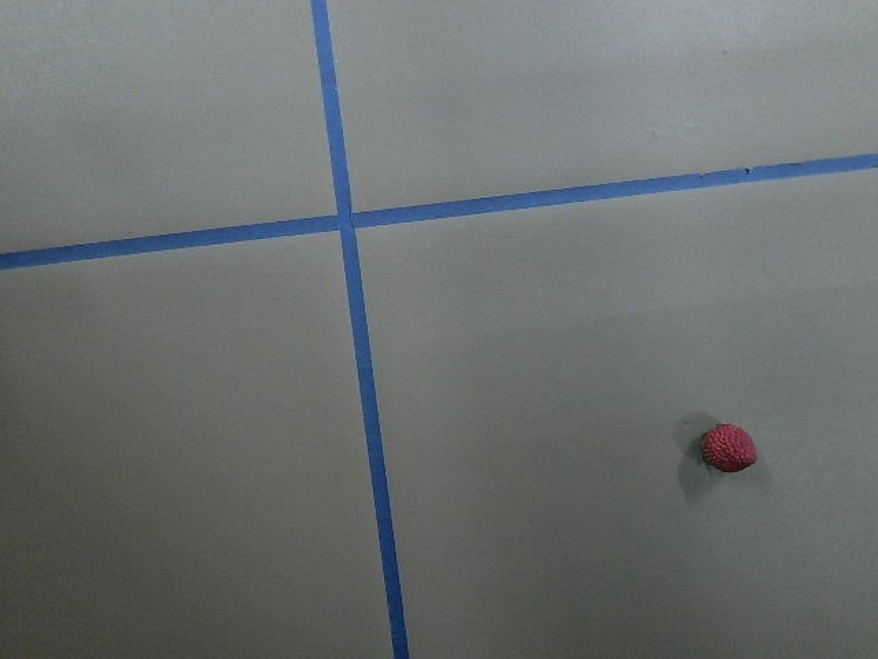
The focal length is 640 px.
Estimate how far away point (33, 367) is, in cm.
40.4
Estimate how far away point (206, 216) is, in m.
0.41
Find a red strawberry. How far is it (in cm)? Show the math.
Pixel: (727, 446)
Edges: (729, 424), (729, 471)
Apparent size = 471 - 424 = 47 px
Physical size ~ 2.9 cm
Distance = focal length * physical size / apparent size = 640 * 2.9 / 47 = 39.5 cm
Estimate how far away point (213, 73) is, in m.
0.40
